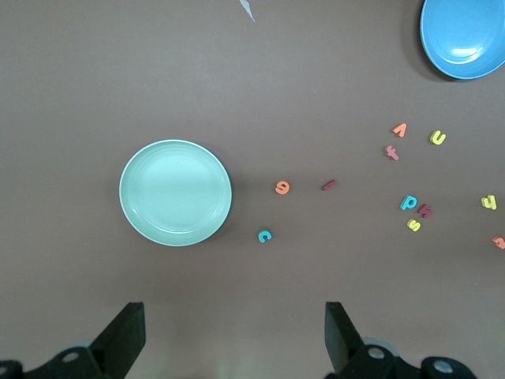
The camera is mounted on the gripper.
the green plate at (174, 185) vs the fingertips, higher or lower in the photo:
higher
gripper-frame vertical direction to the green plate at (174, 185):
up
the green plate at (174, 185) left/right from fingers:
139 millimeters to the left
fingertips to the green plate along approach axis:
408 millimeters
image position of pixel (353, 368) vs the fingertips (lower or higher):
lower
